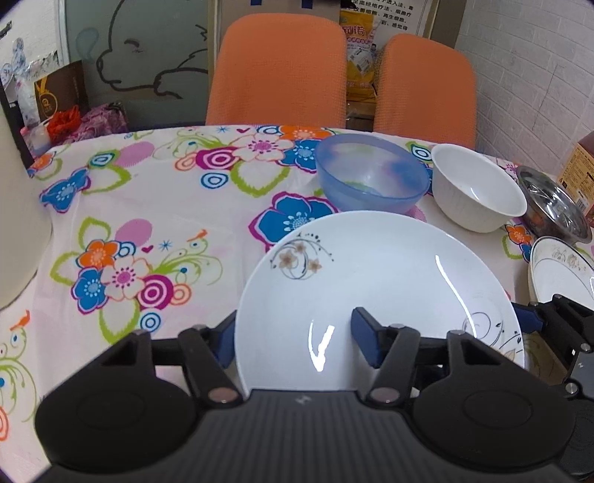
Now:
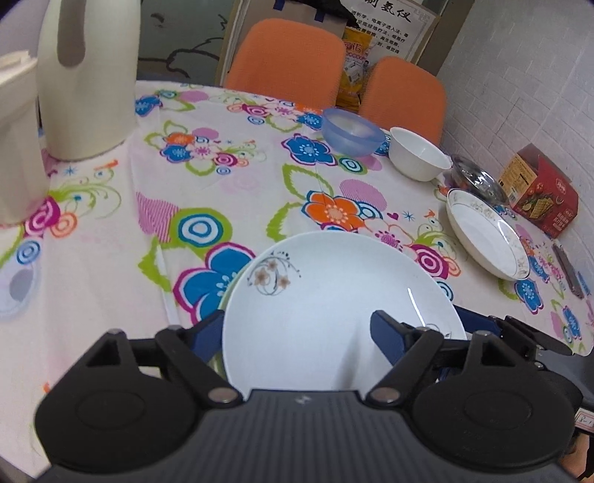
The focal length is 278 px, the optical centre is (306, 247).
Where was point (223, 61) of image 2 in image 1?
[212, 74]
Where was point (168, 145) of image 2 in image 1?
[81, 274]
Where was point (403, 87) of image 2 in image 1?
[423, 69]
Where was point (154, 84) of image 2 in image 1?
[94, 143]
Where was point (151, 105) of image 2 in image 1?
[76, 188]
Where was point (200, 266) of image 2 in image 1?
out of view
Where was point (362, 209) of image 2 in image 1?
hidden
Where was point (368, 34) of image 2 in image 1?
[369, 14]
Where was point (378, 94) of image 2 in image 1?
[396, 83]
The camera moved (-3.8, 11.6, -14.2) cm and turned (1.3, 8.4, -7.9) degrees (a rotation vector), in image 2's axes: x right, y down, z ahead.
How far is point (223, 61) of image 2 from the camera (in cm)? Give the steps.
Same point in image 1: (212, 74)
Lens distortion: too large to triangulate
Depth: about 106.5 cm
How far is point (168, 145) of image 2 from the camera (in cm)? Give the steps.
Same point in image 1: (81, 274)
Lens distortion: too large to triangulate
Depth: about 27.6 cm
